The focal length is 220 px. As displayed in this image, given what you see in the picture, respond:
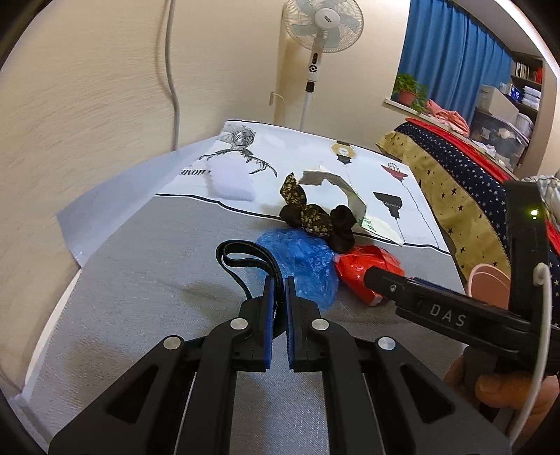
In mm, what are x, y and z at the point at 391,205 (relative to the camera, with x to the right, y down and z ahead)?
(189, -40, 330)

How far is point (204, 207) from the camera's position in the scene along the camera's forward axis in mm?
255

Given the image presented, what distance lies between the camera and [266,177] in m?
0.34

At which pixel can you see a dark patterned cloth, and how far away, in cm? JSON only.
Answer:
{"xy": [308, 214], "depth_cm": 21.9}

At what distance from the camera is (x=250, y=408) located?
106mm

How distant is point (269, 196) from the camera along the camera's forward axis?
295 mm

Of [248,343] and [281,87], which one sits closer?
[248,343]

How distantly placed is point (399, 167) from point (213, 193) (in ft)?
1.47

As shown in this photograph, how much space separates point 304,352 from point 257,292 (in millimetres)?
118

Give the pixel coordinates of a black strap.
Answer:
(245,257)

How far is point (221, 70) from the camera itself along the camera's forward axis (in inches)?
15.53

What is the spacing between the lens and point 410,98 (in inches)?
51.04

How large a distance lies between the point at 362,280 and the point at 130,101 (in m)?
0.33

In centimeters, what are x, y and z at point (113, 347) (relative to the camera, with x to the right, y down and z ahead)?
(-13.0, 9.2, 11.1)

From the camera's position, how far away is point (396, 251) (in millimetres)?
247

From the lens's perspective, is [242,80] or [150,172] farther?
[242,80]

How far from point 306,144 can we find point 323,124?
1119 mm

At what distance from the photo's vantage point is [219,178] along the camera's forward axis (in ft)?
0.91

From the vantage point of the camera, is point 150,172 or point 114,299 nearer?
point 114,299
